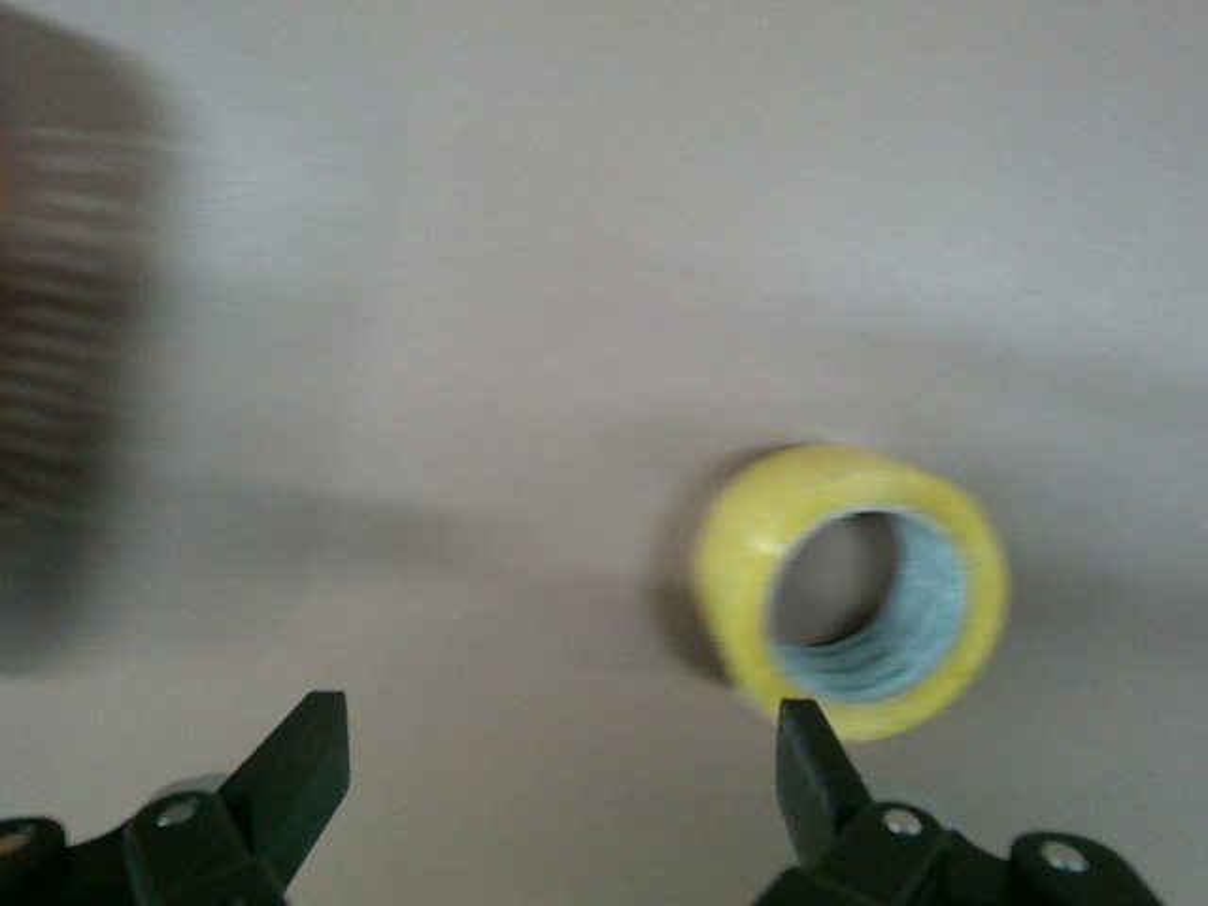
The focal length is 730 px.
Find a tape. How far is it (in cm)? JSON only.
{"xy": [899, 671], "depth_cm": 28.7}
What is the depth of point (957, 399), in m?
0.305
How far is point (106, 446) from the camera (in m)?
0.277
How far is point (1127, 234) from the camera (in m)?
0.298
